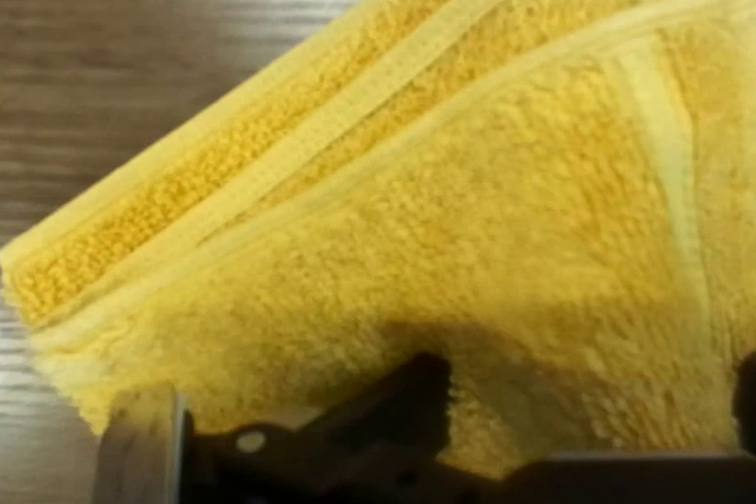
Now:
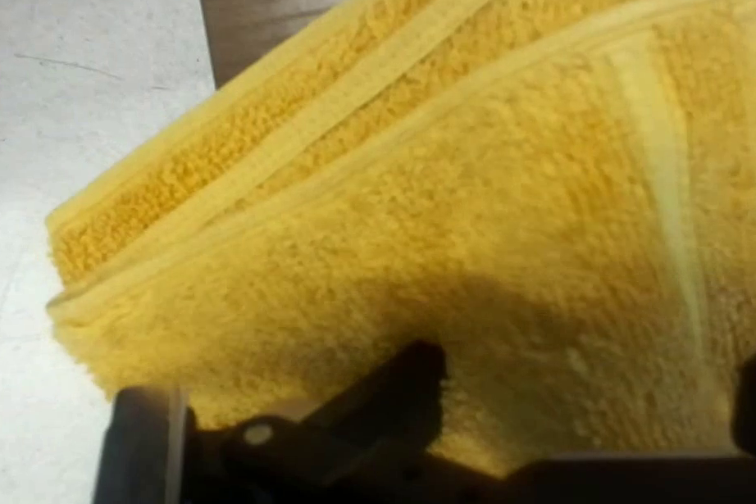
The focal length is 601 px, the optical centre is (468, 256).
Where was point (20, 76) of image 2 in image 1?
out of view
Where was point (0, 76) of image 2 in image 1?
out of view
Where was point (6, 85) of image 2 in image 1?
out of view
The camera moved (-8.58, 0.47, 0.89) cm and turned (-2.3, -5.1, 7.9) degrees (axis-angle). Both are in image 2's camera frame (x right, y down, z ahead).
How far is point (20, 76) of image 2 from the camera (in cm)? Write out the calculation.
Same point in image 1: out of view, so can't triangulate
Estimated depth ≈ 78.2 cm
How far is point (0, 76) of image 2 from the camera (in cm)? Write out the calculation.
Same point in image 1: out of view, so can't triangulate
Estimated depth ≈ 78.5 cm
